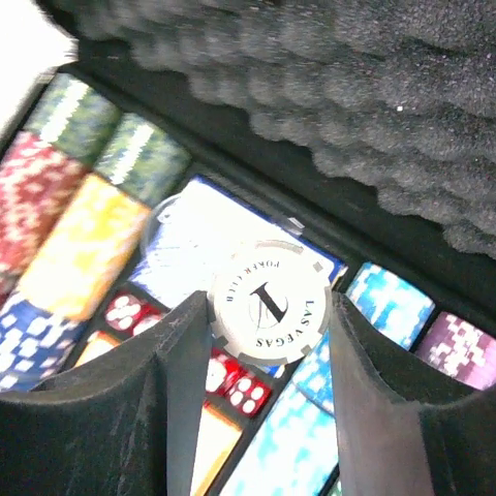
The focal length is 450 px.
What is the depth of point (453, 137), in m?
0.14
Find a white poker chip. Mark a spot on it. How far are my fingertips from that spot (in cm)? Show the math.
Where the fingertips would meet: pixel (269, 302), depth ≈ 14.9 cm
White poker chip: pixel (271, 286), depth ≈ 13.8 cm
Forward = object depth - fingertip depth = 13.8 - 14.9 = -1.1 cm
Right of the fingertips ≈ 0.1 cm
Down from the fingertips ≈ -0.6 cm
Straight-line distance = sqrt(forward^2 + right^2 + down^2) = sqrt((-1.1)^2 + 0.1^2 + (-0.6)^2) = 1.3 cm
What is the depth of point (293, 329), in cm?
14.0
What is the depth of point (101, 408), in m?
0.06
